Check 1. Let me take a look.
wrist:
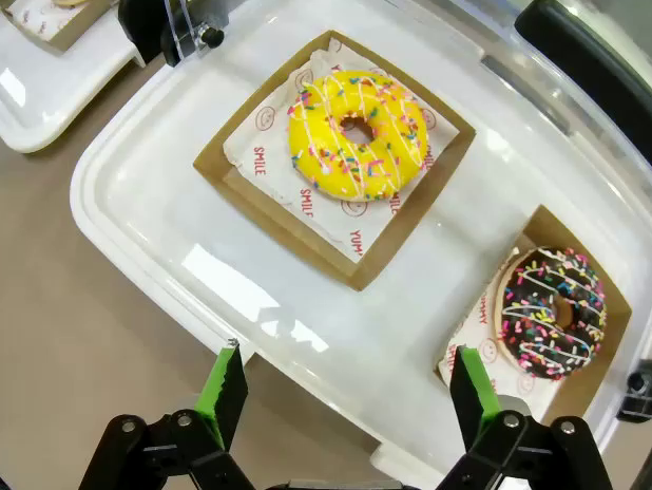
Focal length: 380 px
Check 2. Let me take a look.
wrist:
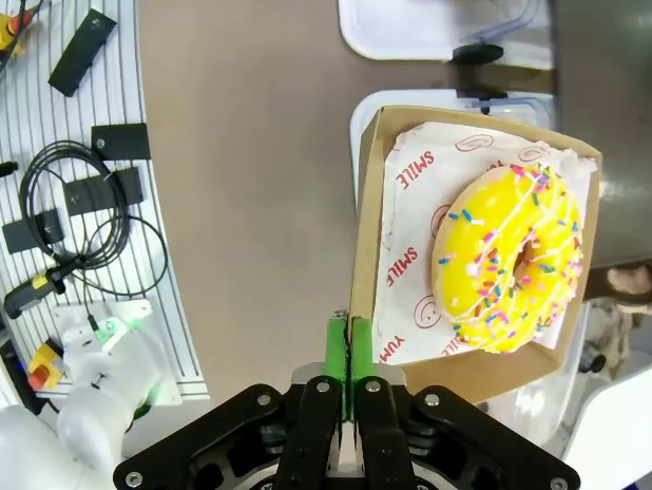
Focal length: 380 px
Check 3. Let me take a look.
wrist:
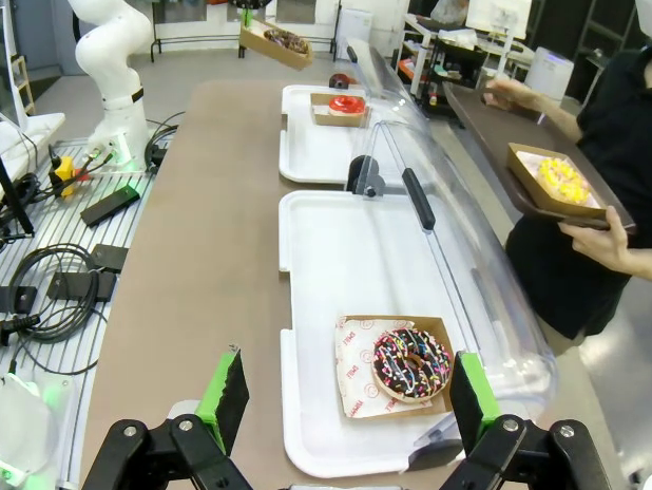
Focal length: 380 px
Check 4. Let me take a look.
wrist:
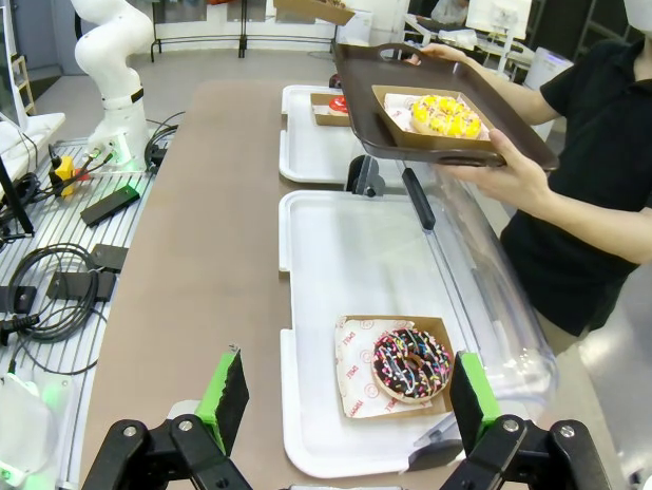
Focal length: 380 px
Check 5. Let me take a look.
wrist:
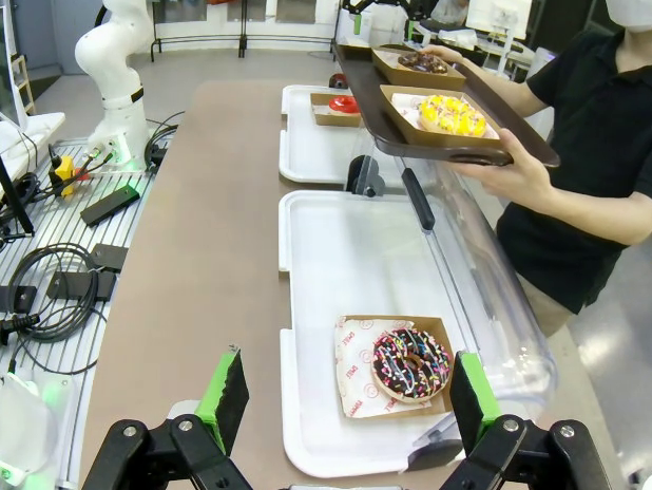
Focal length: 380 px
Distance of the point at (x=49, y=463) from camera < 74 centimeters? yes
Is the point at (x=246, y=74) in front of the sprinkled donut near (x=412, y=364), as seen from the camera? no
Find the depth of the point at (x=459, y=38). 269.6 centimeters
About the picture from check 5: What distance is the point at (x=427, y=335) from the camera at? 44.7 centimeters
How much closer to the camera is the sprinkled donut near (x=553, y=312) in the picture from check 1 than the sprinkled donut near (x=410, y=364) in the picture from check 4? 19.6 centimeters
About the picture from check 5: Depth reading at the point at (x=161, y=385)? 40.7 centimeters
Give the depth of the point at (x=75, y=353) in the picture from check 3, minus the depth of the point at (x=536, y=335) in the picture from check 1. 34.2 centimeters
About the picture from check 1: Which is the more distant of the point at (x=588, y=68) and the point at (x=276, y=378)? the point at (x=276, y=378)
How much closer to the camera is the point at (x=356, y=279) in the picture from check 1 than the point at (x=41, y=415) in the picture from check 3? 18.9 centimeters
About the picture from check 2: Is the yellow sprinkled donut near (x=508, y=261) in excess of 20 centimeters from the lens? no
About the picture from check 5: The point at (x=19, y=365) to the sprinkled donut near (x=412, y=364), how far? 66.2 centimeters
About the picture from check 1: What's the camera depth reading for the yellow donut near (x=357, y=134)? 25.1 centimeters
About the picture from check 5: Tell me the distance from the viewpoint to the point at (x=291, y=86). 99.2 centimeters
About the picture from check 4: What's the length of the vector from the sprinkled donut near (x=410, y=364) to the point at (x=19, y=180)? 107.8 centimeters
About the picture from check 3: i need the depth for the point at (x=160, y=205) 63.1 centimeters
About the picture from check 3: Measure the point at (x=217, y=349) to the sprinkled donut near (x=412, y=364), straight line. 23.9 centimeters
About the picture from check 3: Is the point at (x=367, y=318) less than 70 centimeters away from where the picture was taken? yes
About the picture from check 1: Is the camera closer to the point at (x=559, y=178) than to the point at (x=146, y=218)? no
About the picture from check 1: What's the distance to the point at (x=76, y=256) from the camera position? 23.7 centimeters
